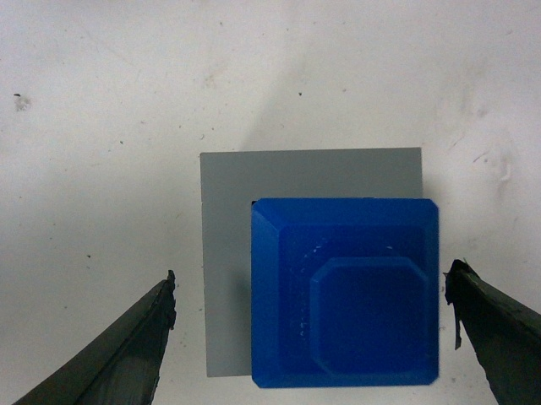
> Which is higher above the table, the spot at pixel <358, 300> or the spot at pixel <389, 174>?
the spot at pixel <358, 300>
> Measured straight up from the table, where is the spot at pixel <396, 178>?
75 millimetres
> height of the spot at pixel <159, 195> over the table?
0 millimetres
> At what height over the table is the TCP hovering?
111 millimetres
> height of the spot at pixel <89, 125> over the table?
0 millimetres
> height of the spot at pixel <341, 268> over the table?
140 millimetres
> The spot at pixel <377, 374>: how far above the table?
139 millimetres
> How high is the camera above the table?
211 millimetres
